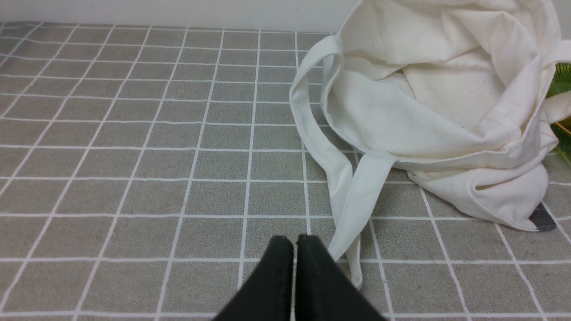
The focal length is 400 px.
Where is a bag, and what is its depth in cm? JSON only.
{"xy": [439, 65], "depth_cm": 42.9}
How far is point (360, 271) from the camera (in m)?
0.26
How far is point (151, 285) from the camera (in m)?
0.25
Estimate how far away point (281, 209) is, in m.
0.30
